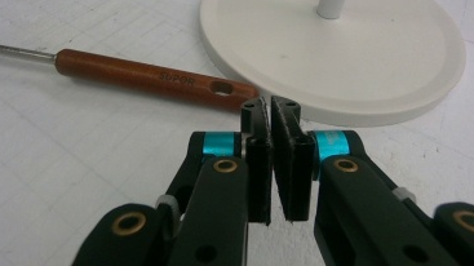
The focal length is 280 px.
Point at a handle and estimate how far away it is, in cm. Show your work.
Position in the image: (217, 92)
Opposite edges: (153, 92), (158, 67)
Size in the image = sqrt((158 - 153)^2 + (92 - 67)^2) = 25 px
True size ≈ 1.6 cm
Distance from the camera = focal length * true size / size in the image = 280 * 1.6 / 25 = 17.9 cm
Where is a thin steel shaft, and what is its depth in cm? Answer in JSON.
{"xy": [26, 54], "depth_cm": 19.0}
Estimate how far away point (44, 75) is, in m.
0.18
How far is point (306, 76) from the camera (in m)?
0.17
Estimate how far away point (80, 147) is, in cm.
15.1
